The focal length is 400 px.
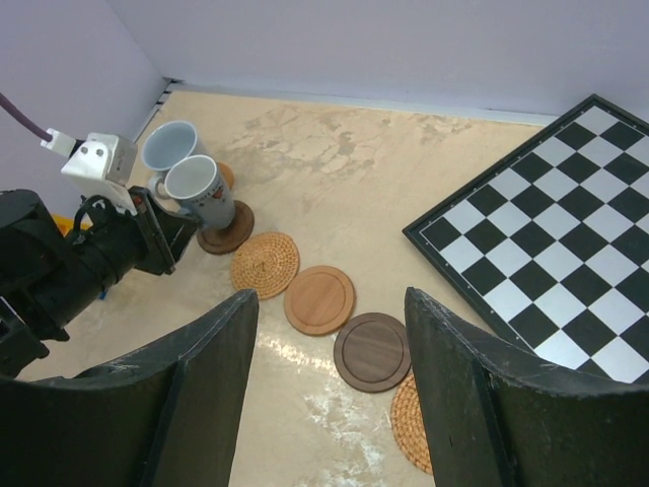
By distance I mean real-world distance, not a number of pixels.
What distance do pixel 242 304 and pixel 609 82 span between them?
57.1cm

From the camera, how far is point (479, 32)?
19.59 inches

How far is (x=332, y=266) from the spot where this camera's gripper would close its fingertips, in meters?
0.364

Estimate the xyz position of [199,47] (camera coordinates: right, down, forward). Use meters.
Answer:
(-0.237, -0.360, 0.704)

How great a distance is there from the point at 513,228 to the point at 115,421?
46.8cm

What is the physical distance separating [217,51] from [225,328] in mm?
716

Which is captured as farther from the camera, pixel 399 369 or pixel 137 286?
pixel 137 286

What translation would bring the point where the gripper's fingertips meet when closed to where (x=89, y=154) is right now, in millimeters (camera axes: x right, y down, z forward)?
(-215, -102, 202)

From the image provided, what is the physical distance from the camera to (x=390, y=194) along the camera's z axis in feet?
1.776

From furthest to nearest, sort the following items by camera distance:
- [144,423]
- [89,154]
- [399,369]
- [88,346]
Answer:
[88,346], [399,369], [89,154], [144,423]

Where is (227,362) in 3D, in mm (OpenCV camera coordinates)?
(-29, 31, 108)

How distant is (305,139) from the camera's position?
0.627 m

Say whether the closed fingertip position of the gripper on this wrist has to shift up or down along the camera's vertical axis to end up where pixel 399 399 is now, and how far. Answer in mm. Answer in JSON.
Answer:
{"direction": "down", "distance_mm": 139}

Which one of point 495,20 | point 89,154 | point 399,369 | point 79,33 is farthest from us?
point 79,33

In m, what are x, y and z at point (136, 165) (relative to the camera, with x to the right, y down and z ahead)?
(-0.344, -0.147, 0.696)

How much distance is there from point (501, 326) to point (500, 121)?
0.996 feet

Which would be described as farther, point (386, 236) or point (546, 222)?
point (386, 236)

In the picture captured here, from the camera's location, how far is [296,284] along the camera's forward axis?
50.5 centimetres

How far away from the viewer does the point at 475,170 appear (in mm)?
527

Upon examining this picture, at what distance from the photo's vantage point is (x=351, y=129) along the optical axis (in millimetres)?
615

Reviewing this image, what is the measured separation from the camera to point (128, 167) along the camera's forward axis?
0.368 metres

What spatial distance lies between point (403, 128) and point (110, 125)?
54.3 centimetres

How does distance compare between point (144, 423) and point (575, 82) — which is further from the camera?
point (575, 82)

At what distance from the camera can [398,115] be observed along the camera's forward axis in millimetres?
606

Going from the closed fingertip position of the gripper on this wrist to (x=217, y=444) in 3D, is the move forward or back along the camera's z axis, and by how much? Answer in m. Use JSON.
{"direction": "back", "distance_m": 0.050}

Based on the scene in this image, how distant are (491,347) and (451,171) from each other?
48.0 centimetres

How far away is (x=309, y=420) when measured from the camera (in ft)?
1.419
